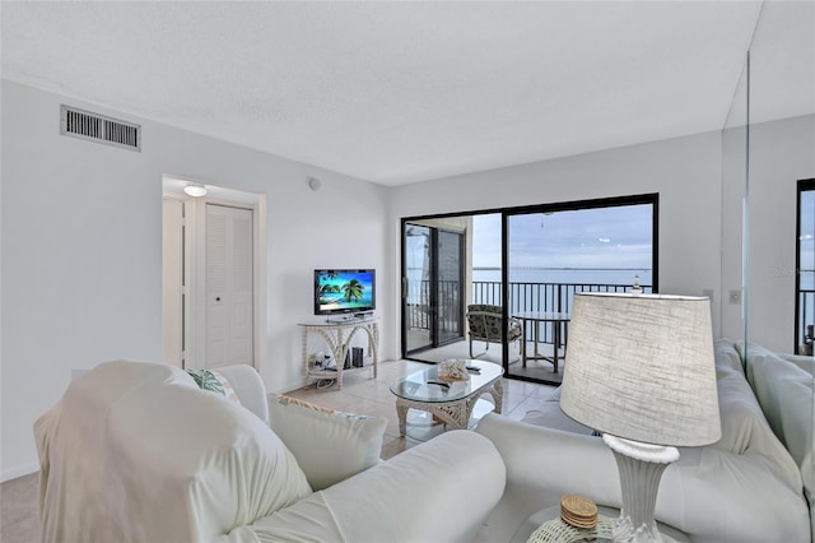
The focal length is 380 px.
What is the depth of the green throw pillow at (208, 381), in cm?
141.7
